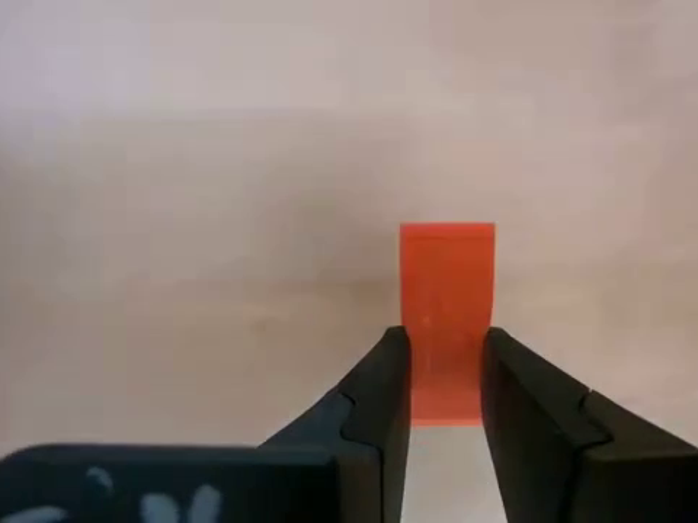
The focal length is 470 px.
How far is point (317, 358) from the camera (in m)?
0.138
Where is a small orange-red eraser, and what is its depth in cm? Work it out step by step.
Pixel: (447, 320)
Opposite edges: (447, 223), (447, 426)
Span in the image = 426 - 223 = 203 px
Physical span ~ 4.5 cm
Distance = focal length * physical span / span in the image = 470 * 4.5 / 203 = 10.4 cm
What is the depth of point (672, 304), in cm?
15.7
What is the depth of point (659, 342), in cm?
15.7
